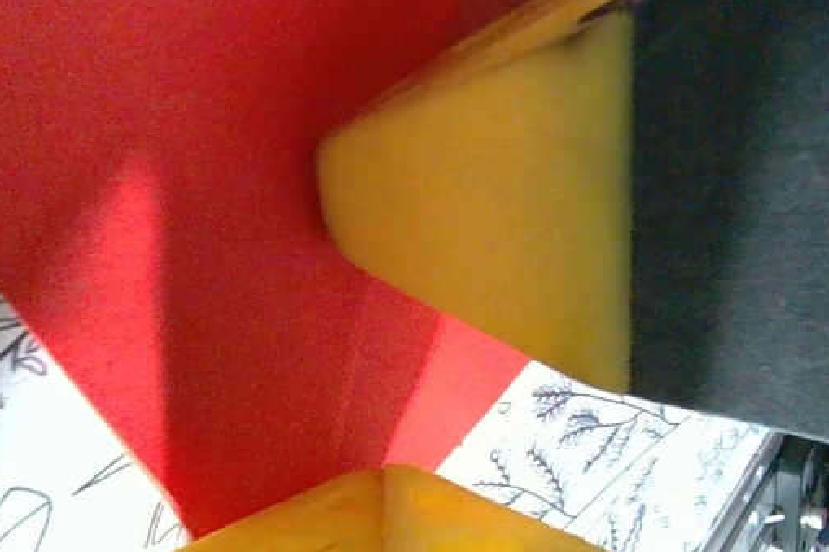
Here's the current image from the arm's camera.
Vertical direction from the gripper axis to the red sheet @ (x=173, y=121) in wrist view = up
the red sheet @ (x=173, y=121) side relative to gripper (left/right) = left
